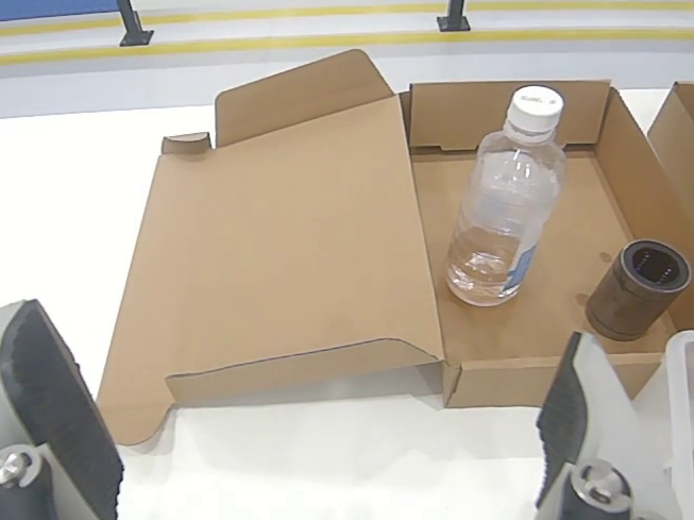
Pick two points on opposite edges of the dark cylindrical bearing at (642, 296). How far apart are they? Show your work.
Real size: about 5.1 cm
Endpoints: (610, 267), (661, 314)
Size in pixels = sqrt((661 - 610)^2 + (314 - 267)^2) = 69 px
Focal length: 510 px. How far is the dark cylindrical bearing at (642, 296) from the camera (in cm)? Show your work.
Distance = focal length * real size / size in pixels = 510 * 5.1 / 69 = 37.7 cm
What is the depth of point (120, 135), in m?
0.601
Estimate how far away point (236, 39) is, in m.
2.248
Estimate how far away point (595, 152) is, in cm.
53.5
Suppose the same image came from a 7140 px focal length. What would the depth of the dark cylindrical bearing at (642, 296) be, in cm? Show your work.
Distance = focal length * real size / size in pixels = 7140 * 5.1 / 69 = 527.7 cm
